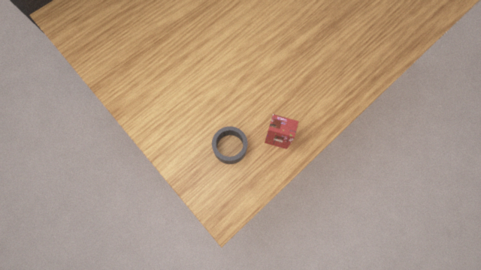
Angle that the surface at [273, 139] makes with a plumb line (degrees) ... 0
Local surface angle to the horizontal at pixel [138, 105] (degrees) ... 0
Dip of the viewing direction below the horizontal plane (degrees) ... 72
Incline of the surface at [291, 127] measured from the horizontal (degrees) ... 0
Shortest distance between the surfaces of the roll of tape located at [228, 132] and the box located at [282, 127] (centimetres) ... 5.2
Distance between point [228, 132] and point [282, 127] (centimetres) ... 16.7
